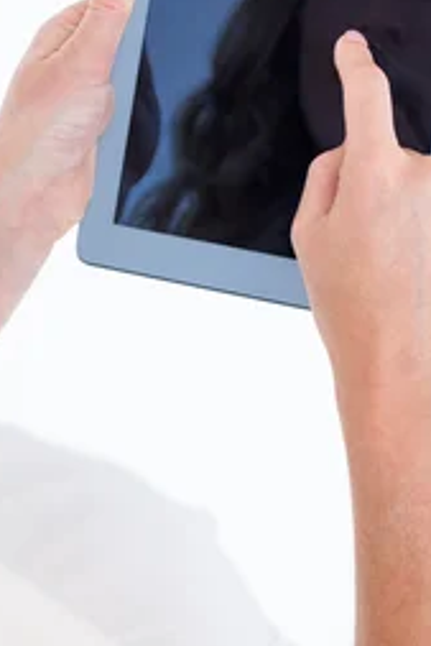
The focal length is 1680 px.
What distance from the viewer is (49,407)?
164cm

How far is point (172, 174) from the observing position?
0.98m

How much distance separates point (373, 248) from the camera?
806 mm

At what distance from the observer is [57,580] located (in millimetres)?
503

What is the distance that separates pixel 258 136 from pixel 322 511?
2.18ft

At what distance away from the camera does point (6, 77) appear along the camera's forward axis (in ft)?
5.27

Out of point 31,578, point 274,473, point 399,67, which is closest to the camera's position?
point 31,578

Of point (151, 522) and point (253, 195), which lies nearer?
point (151, 522)

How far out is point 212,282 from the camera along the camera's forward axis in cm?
97

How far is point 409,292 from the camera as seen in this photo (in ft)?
2.60

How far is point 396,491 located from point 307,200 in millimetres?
200

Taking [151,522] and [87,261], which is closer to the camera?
[151,522]

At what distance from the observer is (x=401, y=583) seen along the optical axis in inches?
27.2

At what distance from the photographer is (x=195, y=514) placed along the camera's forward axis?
54 cm

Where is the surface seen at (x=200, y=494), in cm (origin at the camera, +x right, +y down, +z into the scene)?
(-1, 16, 160)

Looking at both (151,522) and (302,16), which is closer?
(151,522)

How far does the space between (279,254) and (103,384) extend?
2.25 ft

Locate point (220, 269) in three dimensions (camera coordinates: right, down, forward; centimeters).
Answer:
(0, -3, 97)

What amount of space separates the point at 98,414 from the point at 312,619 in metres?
0.28

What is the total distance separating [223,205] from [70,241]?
2.31 ft

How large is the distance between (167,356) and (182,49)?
2.10ft

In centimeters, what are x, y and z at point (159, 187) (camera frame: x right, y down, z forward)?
(-3, -8, 99)

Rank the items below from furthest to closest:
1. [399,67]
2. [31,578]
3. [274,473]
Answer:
[274,473] → [399,67] → [31,578]
